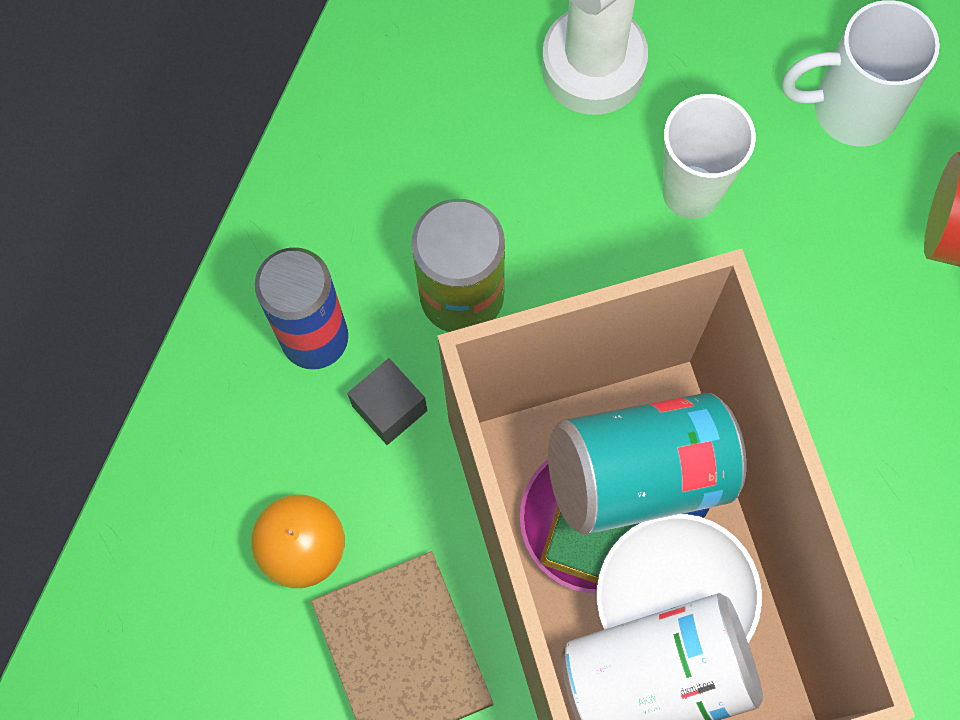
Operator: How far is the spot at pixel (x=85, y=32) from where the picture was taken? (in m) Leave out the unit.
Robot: 2.028
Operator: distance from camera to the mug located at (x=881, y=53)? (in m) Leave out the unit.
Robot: 1.174
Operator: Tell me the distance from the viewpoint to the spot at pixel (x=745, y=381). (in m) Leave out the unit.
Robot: 0.982
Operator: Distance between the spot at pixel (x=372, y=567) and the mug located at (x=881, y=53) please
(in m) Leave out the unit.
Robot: 0.568
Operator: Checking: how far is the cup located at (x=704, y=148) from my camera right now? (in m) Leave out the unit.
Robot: 1.153
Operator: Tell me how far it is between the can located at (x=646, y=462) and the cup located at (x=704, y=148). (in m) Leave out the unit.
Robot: 0.337
